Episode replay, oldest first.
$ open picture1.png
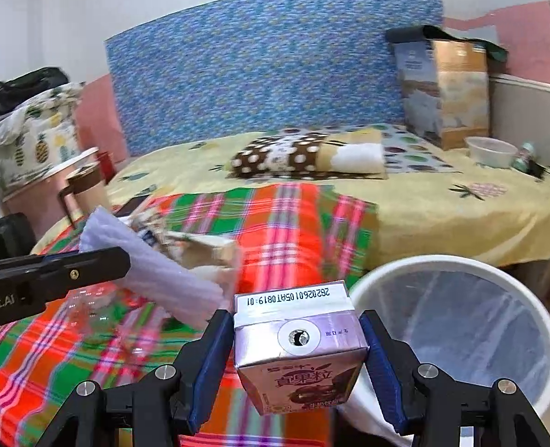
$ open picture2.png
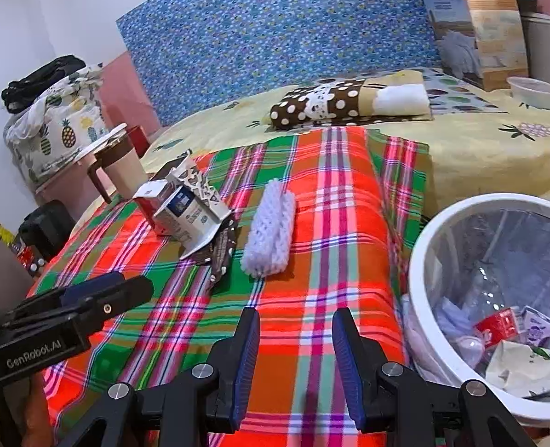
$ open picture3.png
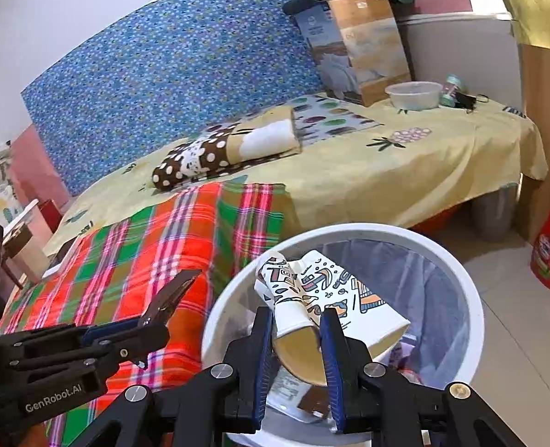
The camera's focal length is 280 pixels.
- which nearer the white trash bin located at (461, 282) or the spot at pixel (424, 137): white trash bin located at (461, 282)
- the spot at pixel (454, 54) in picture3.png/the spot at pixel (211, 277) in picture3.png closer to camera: spot at pixel (211, 277) in picture3.png
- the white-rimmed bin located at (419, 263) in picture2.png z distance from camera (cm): 21
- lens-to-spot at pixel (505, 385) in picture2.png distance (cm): 16
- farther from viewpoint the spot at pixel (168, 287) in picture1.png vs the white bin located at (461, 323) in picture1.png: white bin located at (461, 323) in picture1.png
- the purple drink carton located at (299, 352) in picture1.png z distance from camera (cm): 9
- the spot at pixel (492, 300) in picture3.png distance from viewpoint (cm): 64
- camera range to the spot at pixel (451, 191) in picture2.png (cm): 52
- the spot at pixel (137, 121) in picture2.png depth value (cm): 156
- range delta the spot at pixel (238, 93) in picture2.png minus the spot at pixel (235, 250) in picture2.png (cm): 114
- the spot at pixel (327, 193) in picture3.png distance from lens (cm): 61
